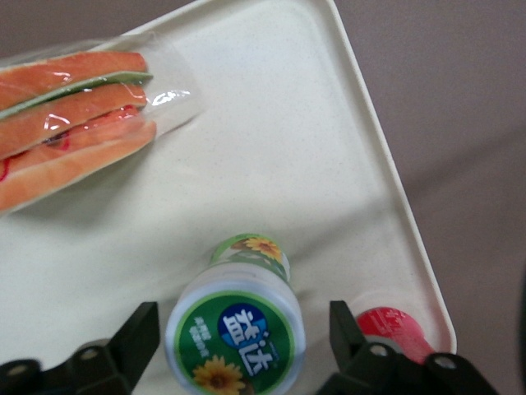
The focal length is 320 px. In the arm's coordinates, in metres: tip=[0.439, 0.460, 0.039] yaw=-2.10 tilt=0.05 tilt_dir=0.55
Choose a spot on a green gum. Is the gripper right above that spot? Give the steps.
Green gum: at (239, 330)
Going straight down, the gripper lands at: (246, 306)
Gap right in the image: about 0.002 m
Gap up in the image: about 0.007 m (measured parallel to the ground, though from here the point appears below the landing spot)
Image right, in the arm's axes = (cos(yaw), sin(yaw)) = (cos(-2.10), sin(-2.10)) = (-0.505, -0.863)
Image up, in the arm's axes = (-sin(yaw), cos(yaw)) = (0.863, -0.505)
Move = gap right * image right + gap up * image up = 0.002 * (-0.505, -0.863) + 0.007 * (0.863, -0.505) = (0.005, -0.005) m
New position = tip + move = (0.439, 0.460) + (0.005, -0.005) = (0.444, 0.455) m
Length of the move = sqrt(0.005^2 + (-0.005)^2) = 0.007 m
Lined up (within 0.02 m)? 0.007 < 0.02, so yes
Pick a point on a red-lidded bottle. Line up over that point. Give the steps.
Red-lidded bottle: at (394, 330)
Going straight down, the gripper lands at: (246, 306)
Gap right in the image: about 0.083 m
Gap up in the image: about -0.029 m
Image right, in the arm's axes = (cos(yaw), sin(yaw)) = (cos(-2.10), sin(-2.10)) = (-0.505, -0.863)
Image up, in the arm's axes = (-sin(yaw), cos(yaw)) = (0.863, -0.505)
Move = gap right * image right + gap up * image up = 0.083 * (-0.505, -0.863) + (-0.029) * (0.863, -0.505) = (-0.067, -0.057) m
New position = tip + move = (0.439, 0.460) + (-0.067, -0.057) = (0.372, 0.403) m
Length of the move = sqrt((-0.067)^2 + (-0.057)^2) = 0.088 m
Lined up already (within 0.02 m)? 0.088 >= 0.02, so no
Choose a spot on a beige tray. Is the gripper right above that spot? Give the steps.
Beige tray: at (271, 148)
Going straight down, the gripper lands at: (246, 306)
Gap right in the image: about 0.013 m
Gap up in the image: about 0.079 m
Image right, in the arm's axes = (cos(yaw), sin(yaw)) = (cos(-2.10), sin(-2.10)) = (-0.505, -0.863)
Image up, in the arm's axes = (-sin(yaw), cos(yaw)) = (0.863, -0.505)
Move = gap right * image right + gap up * image up = 0.013 * (-0.505, -0.863) + 0.079 * (0.863, -0.505) = (0.062, -0.051) m
New position = tip + move = (0.439, 0.460) + (0.062, -0.051) = (0.501, 0.409) m
Length of the move = sqrt(0.062^2 + (-0.051)^2) = 0.080 m
Lined up (within 0.02 m)? 0.080 >= 0.02, so no
